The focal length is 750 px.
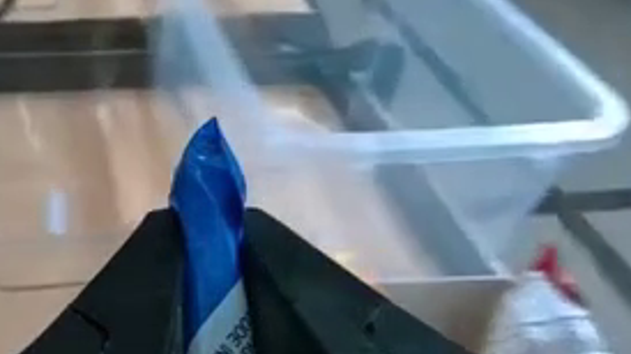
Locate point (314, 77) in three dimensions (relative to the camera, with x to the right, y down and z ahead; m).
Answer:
(-0.003, -0.080, 0.604)

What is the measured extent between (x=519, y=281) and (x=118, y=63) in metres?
0.334

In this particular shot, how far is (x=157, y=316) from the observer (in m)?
0.072

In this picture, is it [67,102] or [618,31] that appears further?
[618,31]

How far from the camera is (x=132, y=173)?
47.9 cm

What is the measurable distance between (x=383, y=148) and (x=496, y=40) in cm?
15.1

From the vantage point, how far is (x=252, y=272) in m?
0.089

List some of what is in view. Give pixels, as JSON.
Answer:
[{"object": "clear plastic container", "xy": [383, 37]}]

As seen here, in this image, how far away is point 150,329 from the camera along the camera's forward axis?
6.9 centimetres

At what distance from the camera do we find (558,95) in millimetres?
392

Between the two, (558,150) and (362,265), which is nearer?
(558,150)

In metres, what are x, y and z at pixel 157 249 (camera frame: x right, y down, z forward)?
(-0.019, 0.009, 0.088)

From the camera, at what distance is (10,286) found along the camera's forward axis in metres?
0.387

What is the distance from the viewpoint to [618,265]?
1893mm

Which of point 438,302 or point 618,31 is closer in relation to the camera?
point 438,302

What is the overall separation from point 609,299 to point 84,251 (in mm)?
1574

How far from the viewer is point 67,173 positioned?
0.464 metres
